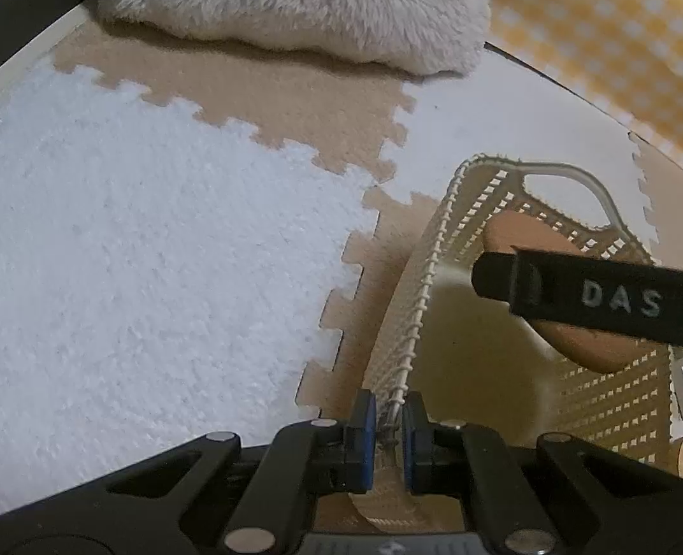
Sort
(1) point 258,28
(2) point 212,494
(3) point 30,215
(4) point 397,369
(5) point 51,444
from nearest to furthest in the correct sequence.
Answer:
(2) point 212,494, (4) point 397,369, (5) point 51,444, (3) point 30,215, (1) point 258,28

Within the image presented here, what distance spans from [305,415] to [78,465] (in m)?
0.12

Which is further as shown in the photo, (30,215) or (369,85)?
(369,85)

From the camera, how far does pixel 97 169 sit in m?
0.27

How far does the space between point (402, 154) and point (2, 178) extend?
28.9 cm

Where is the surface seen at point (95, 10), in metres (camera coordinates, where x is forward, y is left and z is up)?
(0.346, 0.232, 0.244)

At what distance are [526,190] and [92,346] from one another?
9.66 inches

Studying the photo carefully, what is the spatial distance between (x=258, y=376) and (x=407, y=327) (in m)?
0.10

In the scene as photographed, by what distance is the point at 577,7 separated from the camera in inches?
15.98

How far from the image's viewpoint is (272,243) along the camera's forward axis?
28.3 cm

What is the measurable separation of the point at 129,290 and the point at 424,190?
0.702ft

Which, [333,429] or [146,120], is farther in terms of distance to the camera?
[146,120]

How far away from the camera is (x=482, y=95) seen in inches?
17.09

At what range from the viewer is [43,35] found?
0.32 metres

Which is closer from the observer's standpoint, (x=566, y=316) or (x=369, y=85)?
(x=566, y=316)

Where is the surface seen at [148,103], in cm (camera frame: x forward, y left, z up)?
(31.0, 14.1, 12.5)

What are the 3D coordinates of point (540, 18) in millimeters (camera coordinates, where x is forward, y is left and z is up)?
(440, -213, 292)

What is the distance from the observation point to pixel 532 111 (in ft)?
1.48

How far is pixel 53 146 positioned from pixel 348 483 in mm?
293

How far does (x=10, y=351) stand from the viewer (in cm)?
20.5

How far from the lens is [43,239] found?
0.24 m

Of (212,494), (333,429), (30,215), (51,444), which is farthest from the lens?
(30,215)

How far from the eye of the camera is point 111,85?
1.012 feet
